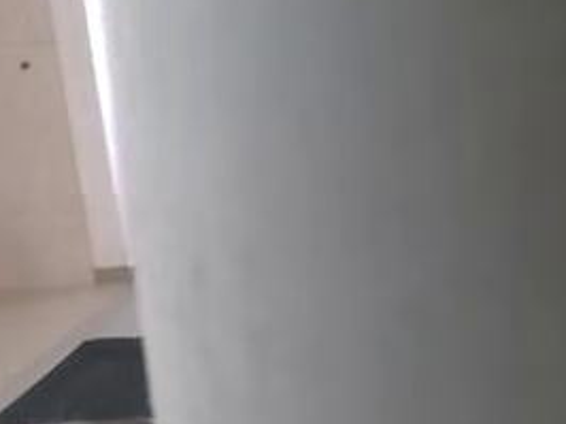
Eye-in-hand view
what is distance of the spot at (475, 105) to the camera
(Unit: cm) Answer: approx. 4.1 centimetres
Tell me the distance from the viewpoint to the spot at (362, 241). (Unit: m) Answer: approx. 0.044 metres
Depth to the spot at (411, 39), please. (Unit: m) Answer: approx. 0.041 metres
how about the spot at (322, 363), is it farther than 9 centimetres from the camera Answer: no
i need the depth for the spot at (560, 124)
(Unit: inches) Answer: approx. 1.6 inches
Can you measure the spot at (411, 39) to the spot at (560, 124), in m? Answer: approx. 0.008 metres
